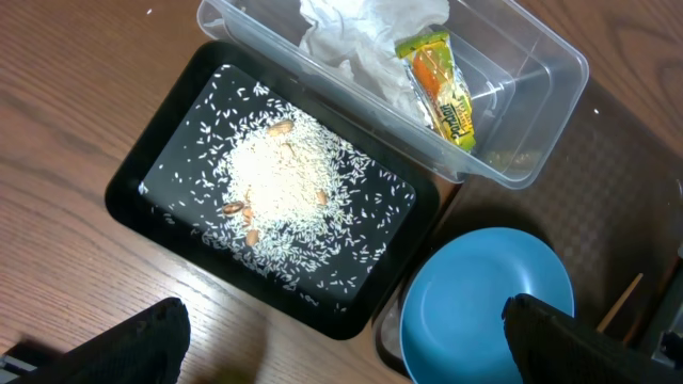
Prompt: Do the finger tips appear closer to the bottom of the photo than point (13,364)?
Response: No

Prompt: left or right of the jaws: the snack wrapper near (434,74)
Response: right

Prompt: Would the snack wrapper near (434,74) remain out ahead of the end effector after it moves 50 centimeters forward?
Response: No

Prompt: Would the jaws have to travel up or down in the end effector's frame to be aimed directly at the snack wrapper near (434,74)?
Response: Up

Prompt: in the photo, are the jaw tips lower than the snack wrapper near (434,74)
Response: Yes

